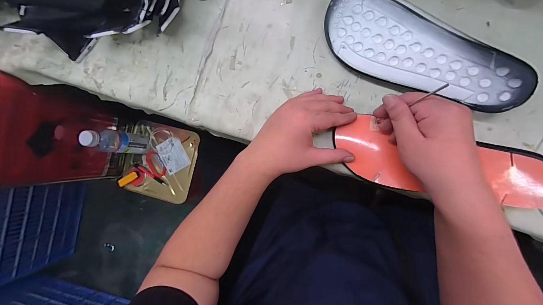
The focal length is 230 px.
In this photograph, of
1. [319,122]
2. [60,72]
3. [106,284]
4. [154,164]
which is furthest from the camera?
[106,284]

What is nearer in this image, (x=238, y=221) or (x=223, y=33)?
(x=238, y=221)

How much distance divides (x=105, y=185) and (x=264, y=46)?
138.4cm

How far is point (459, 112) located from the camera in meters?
0.229

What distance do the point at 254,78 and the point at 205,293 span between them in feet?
1.066

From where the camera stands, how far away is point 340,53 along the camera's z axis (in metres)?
0.333

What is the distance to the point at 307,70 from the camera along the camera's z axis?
359mm

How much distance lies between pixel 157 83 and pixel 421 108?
0.389 m

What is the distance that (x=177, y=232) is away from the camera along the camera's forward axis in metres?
0.342

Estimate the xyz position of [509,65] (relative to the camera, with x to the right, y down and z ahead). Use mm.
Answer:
(279, -102, 271)

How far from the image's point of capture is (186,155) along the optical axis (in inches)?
30.48

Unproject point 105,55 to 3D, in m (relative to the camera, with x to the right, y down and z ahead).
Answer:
(-0.295, -0.172, 0.411)

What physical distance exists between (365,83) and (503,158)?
192mm

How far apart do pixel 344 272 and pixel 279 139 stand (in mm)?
252

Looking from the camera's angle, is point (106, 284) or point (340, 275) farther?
point (106, 284)

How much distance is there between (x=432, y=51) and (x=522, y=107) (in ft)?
0.514

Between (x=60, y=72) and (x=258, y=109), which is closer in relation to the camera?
(x=258, y=109)

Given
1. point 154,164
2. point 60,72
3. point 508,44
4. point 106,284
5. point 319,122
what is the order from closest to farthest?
point 319,122
point 508,44
point 60,72
point 154,164
point 106,284

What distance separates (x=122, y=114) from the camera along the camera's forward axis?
0.726 meters

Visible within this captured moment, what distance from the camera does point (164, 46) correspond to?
0.395 m

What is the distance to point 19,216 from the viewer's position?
96.9 cm

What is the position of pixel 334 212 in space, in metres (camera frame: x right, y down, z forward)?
(0.142, 0.134, 0.518)

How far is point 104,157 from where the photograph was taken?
0.730m
